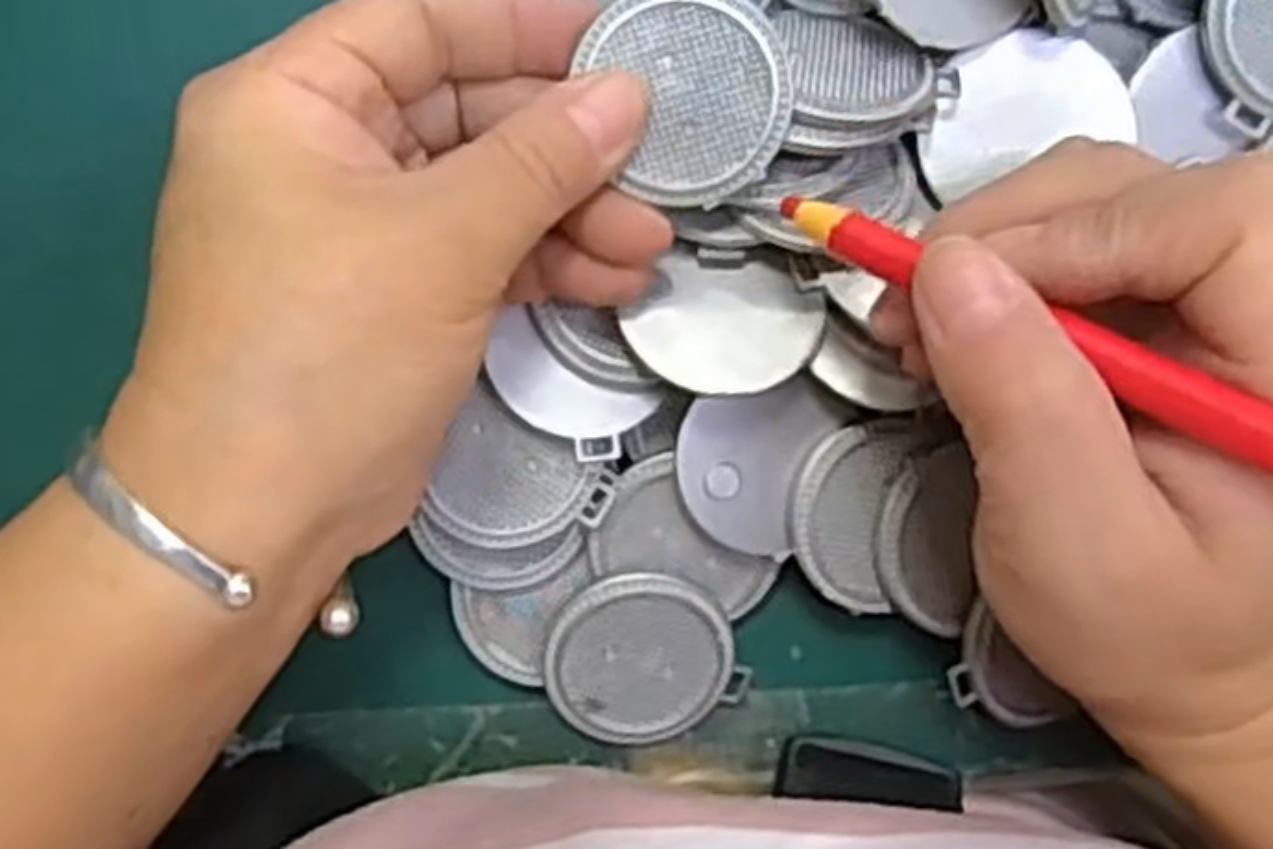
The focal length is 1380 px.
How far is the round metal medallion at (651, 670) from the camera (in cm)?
29.4
